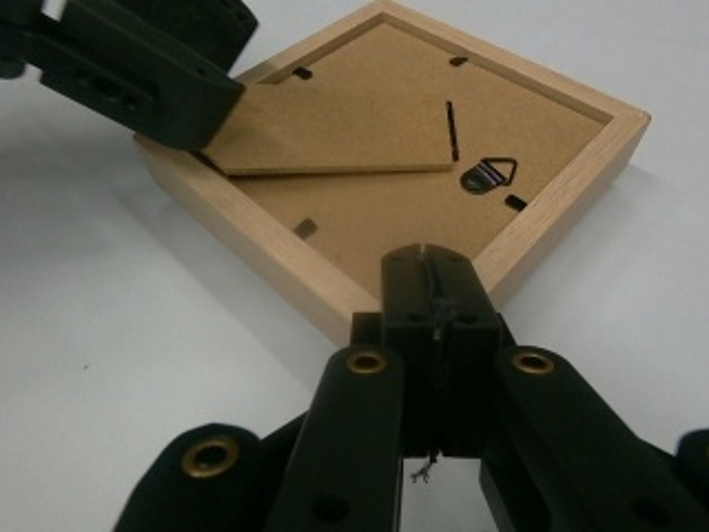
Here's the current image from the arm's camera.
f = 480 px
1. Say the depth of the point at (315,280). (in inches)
4.6
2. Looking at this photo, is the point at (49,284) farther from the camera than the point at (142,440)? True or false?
true
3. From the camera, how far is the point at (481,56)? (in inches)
6.8
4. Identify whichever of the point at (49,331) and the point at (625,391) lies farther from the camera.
point at (49,331)
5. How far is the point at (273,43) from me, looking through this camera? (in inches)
9.6
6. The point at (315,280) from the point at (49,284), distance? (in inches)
4.1
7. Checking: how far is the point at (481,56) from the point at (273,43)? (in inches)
4.6
